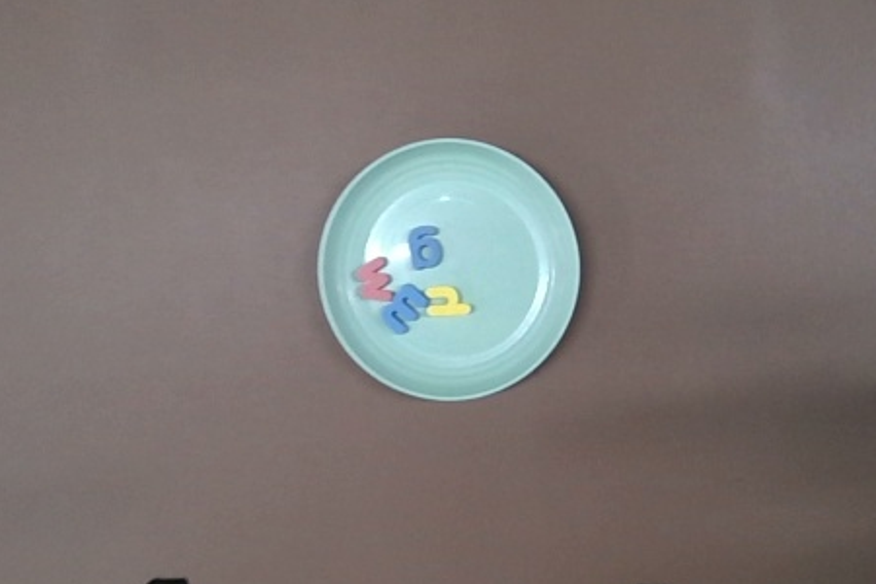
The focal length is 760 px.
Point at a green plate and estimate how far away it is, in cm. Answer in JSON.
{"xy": [458, 213], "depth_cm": 59.1}
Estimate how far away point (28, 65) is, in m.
0.600
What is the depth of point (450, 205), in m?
0.590
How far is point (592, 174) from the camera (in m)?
0.589
